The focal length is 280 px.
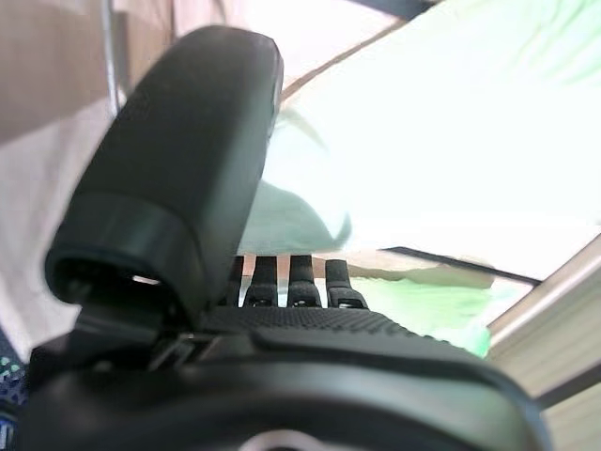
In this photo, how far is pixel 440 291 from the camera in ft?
0.827

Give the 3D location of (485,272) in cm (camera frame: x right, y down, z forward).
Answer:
(18.6, 4.0, 25.1)

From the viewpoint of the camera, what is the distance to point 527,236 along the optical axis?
0.732 feet

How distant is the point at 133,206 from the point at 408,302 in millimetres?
256

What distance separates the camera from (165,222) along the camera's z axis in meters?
0.052

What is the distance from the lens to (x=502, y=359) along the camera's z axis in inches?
10.99

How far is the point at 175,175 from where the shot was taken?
0.056 metres

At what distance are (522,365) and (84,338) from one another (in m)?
0.358

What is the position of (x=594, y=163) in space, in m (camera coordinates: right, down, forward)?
(0.212, -0.042, 0.183)

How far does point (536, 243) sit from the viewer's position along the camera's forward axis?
228mm

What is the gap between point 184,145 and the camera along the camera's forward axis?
0.195 feet

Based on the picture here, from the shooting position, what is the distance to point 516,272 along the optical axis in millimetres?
251

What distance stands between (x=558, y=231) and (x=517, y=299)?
83 millimetres

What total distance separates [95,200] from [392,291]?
25.0cm
